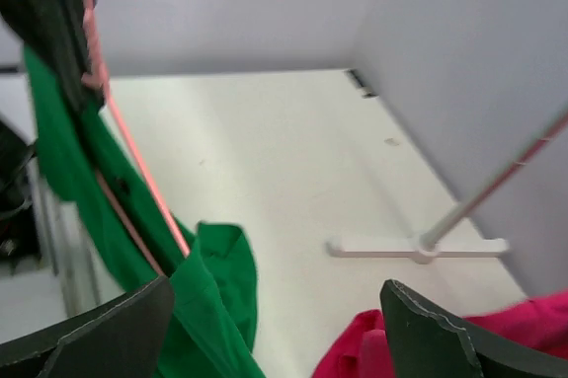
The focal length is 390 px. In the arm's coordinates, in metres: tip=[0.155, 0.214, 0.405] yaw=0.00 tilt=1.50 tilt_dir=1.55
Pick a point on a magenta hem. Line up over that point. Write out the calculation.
Magenta hem: at (371, 375)
Spot straight below the gripper: (245, 353)
Offset right in the picture ≈ 0.159 m
Offset up in the picture ≈ 0.049 m (measured in the arm's xy plane; from this camera angle, the point appears below the landing spot)
Picture right, in the arm's axes = (cos(yaw), sin(yaw)) = (cos(0.00), sin(0.00)) = (1.000, 0.000)
Picture up, in the arm's axes = (-sin(yaw), cos(yaw)) = (0.000, 1.000)
Move = offset right * picture right + offset up * picture up = 0.159 * (1.000, 0.000) + 0.049 * (0.000, 1.000) = (0.159, 0.049) m
Goal = tip + move = (0.155, 0.214) + (0.159, 0.049) = (0.314, 0.263) m
Distance to move = sqrt(0.159^2 + 0.049^2) = 0.166 m
Lined up already (within 0.02 m)? 0.166 >= 0.02, so no
